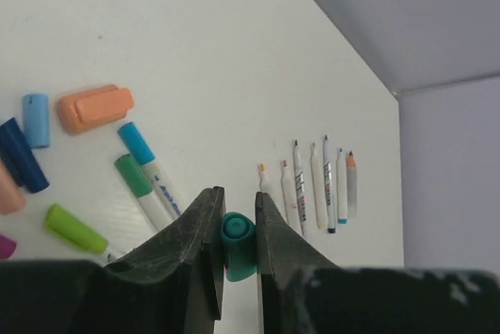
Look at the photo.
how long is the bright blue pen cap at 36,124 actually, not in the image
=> Approximately 3.0cm.
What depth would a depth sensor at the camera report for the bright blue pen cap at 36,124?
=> Approximately 20.5cm.
